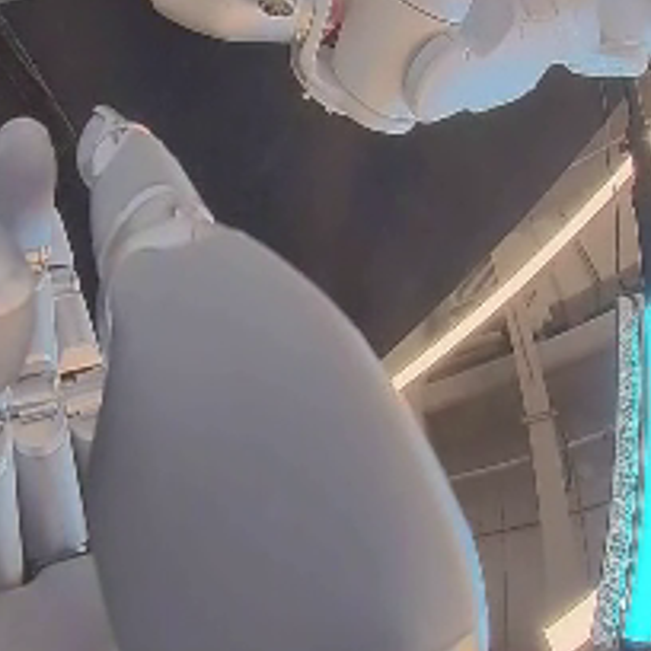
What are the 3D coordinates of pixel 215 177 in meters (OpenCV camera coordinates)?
(-0.254, -0.285, 0.984)

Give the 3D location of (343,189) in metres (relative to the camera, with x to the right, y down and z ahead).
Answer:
(0.053, -0.277, 1.117)

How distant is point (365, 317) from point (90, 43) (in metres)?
0.938

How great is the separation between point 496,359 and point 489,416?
38.2cm

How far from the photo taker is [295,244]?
1.125 meters

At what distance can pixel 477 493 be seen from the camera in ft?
9.795

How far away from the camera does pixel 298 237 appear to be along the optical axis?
3.687 ft

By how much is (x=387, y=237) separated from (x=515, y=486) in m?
2.258

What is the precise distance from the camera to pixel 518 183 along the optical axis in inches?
51.34

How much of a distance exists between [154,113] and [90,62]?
0.583 feet

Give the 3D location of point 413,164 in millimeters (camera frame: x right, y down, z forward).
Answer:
(249, -336, 1155)

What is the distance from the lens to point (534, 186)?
1332 millimetres

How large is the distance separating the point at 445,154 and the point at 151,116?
0.784 meters

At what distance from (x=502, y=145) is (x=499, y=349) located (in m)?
2.248

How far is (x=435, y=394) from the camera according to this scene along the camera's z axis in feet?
11.040

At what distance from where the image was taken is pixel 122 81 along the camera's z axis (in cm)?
82.6

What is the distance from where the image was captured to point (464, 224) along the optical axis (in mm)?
1287

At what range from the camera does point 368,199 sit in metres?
1.150
